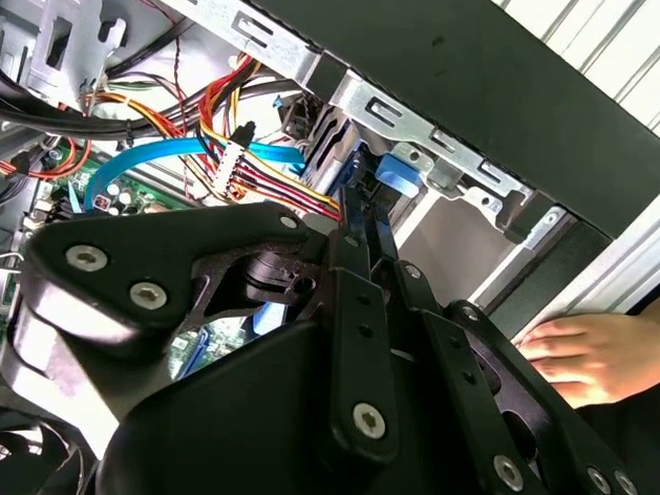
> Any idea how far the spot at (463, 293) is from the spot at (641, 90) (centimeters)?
23.7 cm
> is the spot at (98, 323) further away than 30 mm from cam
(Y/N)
Y
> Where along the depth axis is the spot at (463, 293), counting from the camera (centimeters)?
21.5 cm
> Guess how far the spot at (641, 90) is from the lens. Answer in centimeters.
30.9 cm
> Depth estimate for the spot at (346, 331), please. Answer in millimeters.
81 mm
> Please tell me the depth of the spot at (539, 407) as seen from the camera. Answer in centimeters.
9.4 cm
